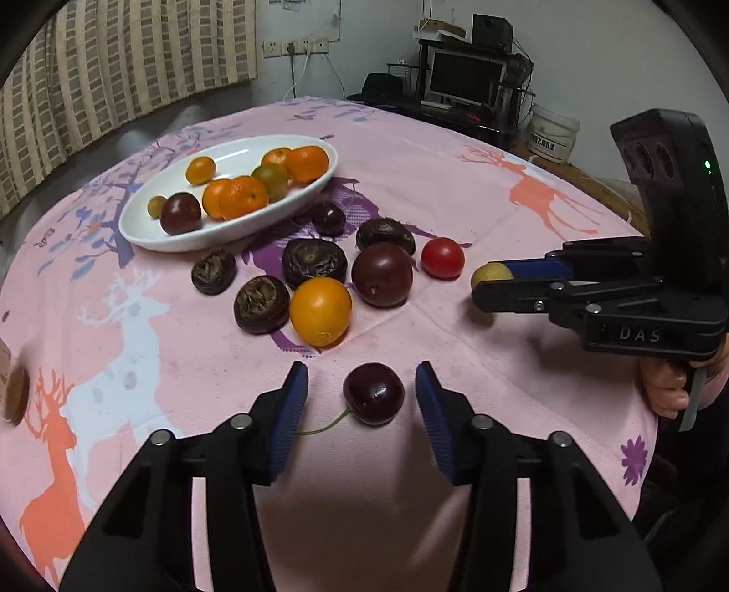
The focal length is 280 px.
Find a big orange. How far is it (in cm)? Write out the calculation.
Location: (320, 309)
Edges: (298, 333), (344, 286)
Span in pixels = √((344 - 298)² + (333 - 286)²) = 66 px
Actual span ≈ 3.6 cm
Distance = focal length × actual span / span in pixels = 280 × 3.6 / 66 = 15.3 cm
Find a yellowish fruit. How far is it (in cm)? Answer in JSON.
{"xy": [495, 270], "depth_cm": 15.0}
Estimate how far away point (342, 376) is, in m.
0.147
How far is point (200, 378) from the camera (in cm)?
14.3
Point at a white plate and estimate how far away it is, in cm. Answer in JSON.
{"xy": [236, 159], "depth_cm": 33.1}
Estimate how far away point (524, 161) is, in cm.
38.3
